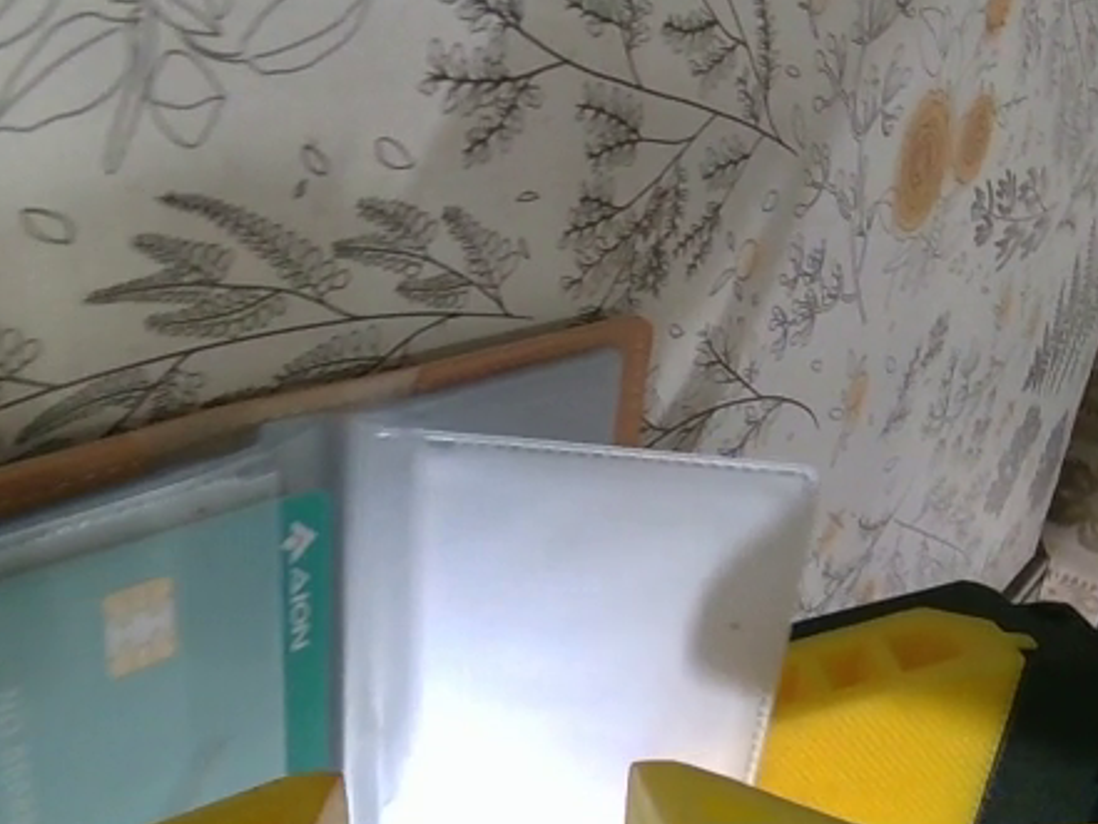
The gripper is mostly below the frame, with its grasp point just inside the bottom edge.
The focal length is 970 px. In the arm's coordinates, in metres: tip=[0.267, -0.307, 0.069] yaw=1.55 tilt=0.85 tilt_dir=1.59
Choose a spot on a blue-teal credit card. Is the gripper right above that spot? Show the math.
Blue-teal credit card: at (61, 705)
Where the gripper would land: (229, 649)
Error right in the picture ≈ -0.020 m
Error up in the picture ≈ 0.004 m
Picture right, in the arm's axes = (cos(yaw), sin(yaw)) = (cos(1.55), sin(1.55)) = (0.021, 1.000)
Picture up, in the arm's axes = (-sin(yaw), cos(yaw)) = (-1.000, 0.021)
Move = error right × picture right + error up × picture up = -0.020 × (0.021, 1.000) + 0.004 × (-1.000, 0.021) = (-0.004, -0.020) m
Target = tip + move = (0.267, -0.307) + (-0.004, -0.020) = (0.263, -0.327) m
Length of the move = √((-0.004)² + (-0.020)²) = 0.02040 m
Lined up (within 0.02 m)? 0.02040 ≥ 0.02, so no
